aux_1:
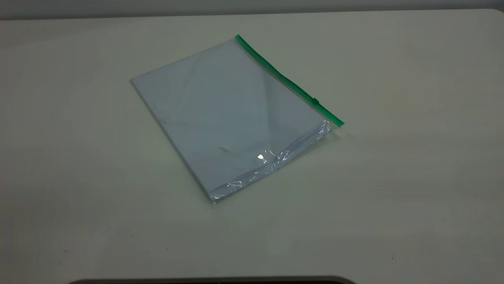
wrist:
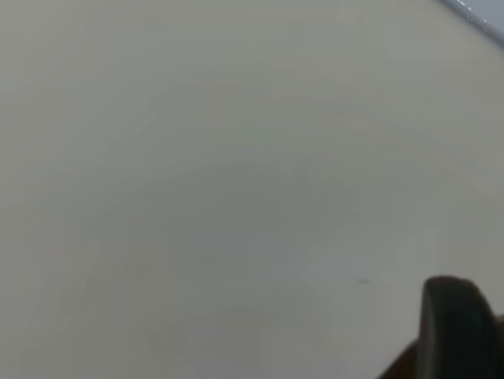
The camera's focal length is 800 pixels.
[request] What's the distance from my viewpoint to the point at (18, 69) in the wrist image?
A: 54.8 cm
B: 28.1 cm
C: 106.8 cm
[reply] A
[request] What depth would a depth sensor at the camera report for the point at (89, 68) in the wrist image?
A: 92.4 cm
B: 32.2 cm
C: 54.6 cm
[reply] C
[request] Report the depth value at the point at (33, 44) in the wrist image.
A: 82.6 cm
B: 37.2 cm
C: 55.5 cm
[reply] C
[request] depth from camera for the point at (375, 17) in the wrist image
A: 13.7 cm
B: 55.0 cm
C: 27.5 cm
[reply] B
